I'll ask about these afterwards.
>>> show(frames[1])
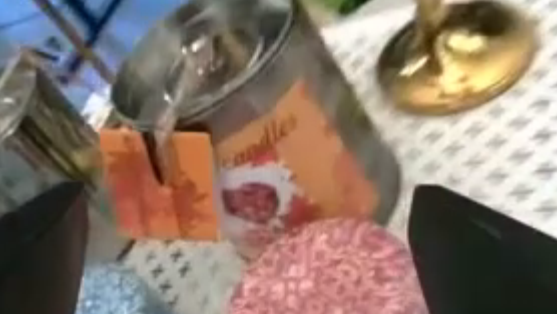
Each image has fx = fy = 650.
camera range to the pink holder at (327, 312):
19 centimeters
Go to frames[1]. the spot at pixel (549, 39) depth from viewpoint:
28 centimeters
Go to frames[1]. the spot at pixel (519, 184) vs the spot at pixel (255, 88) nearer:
the spot at pixel (255, 88)
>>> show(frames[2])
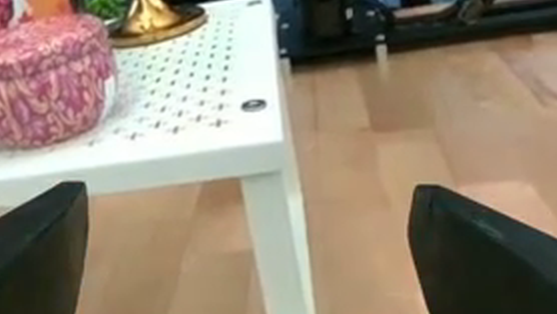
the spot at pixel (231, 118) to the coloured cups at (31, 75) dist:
7 centimeters
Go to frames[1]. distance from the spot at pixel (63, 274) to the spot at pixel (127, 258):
23 centimeters
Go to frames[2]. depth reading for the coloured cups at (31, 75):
22 centimeters
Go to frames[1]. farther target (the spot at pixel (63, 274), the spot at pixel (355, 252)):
the spot at pixel (355, 252)
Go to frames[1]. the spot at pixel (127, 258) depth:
31 centimeters
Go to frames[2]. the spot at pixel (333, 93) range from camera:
68 centimeters
